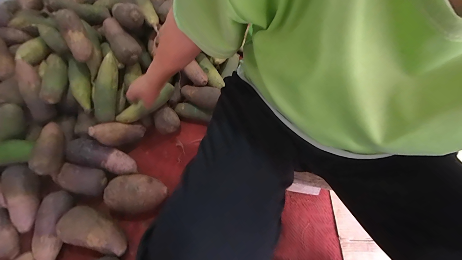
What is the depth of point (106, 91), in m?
0.606
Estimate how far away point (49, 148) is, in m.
0.553
